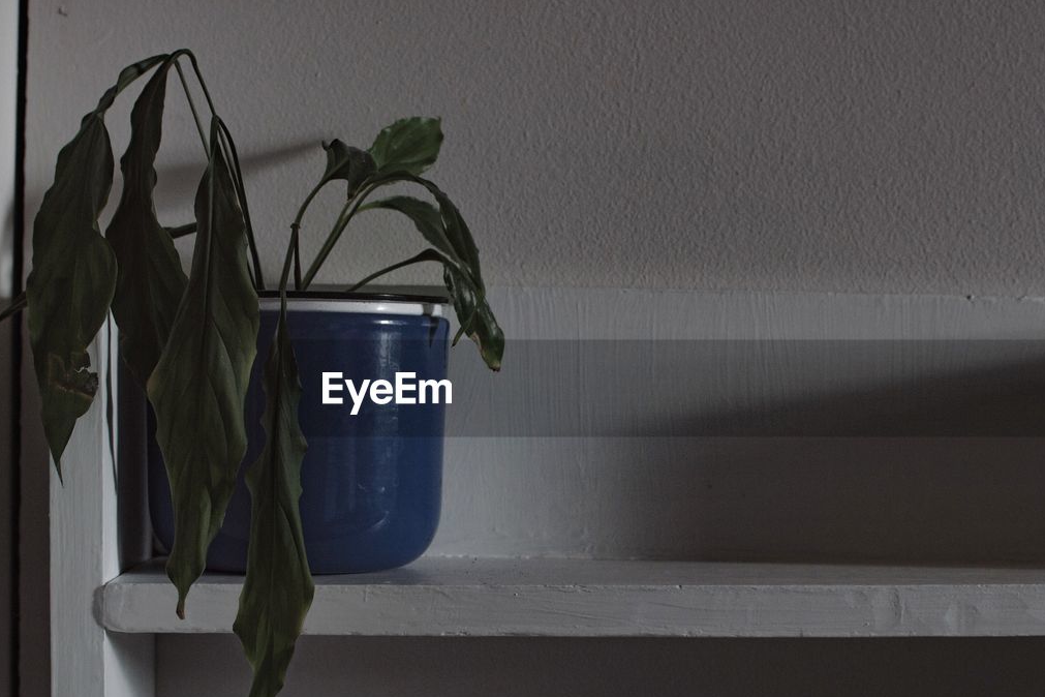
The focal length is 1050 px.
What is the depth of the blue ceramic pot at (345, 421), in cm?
60.0
